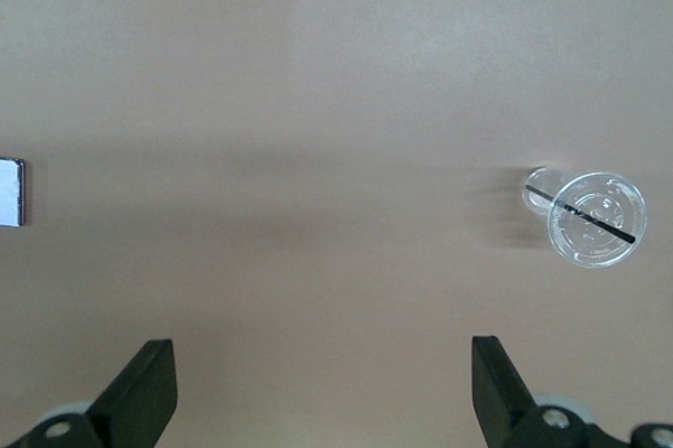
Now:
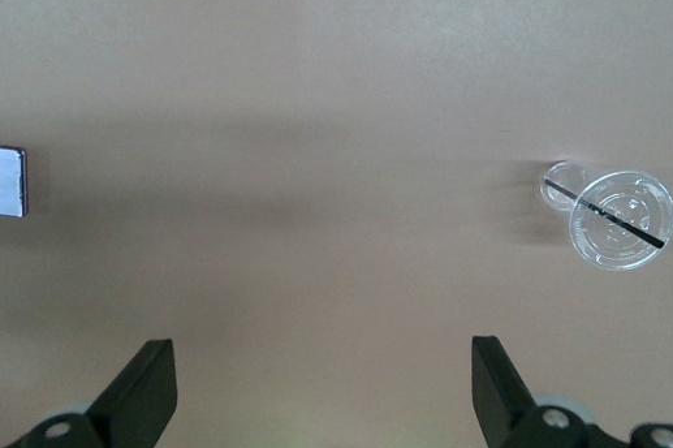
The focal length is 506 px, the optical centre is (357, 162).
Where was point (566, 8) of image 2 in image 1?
[542, 22]
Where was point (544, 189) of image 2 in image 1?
[526, 195]
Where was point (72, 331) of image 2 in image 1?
[67, 340]
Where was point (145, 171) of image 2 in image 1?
[141, 180]
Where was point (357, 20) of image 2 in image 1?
[345, 34]
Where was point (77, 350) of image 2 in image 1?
[72, 360]
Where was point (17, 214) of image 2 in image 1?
[15, 224]
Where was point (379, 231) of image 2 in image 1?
[368, 236]
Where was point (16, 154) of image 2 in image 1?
[15, 165]
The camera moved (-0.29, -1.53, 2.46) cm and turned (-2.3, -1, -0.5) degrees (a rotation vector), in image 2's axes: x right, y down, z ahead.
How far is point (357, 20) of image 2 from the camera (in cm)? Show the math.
Match in image 1: (345, 34)
Lens distortion: small
With the camera's turn undone = (345, 34) rotated by (2.3, 1, 0.5) degrees = (355, 12)
Shift in y = 12 - 20 = -8 px, too small to triangulate
Estimated depth: about 57.7 cm
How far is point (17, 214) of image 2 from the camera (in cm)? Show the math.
Match in image 1: (15, 224)
Lens distortion: small
With the camera's turn undone = (15, 224) rotated by (2.3, 1, 0.5) degrees = (29, 200)
Shift in y = 200 - 214 = -14 px
Pixels from centre = 200 - 162 = 38 px
Depth = (focal length * move down - pixels from centre * move ahead) / shift = (506 * (-1.53) - 38 * 2.46) / (-14) = (-774.18 - 93.48) / (-14) = -867.66 / (-14) = 62.0 cm
